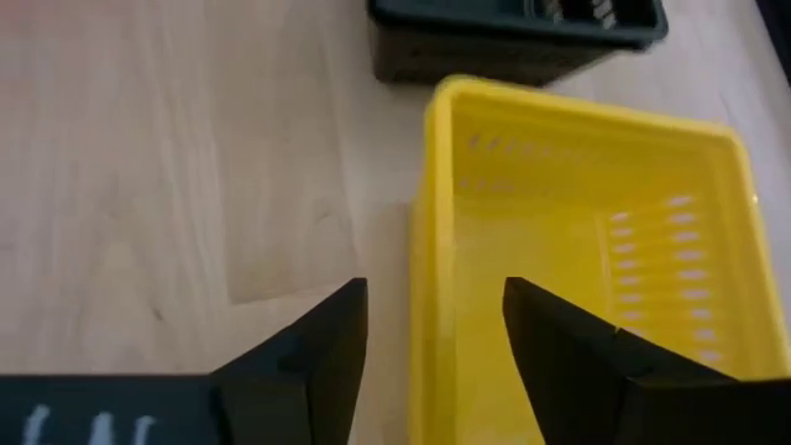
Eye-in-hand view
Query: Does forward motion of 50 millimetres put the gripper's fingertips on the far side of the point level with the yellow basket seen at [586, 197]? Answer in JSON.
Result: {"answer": false}
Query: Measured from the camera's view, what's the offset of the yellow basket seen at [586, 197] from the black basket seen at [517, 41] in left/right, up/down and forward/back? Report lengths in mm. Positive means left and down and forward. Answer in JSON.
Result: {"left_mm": -40, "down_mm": 52, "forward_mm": 33}
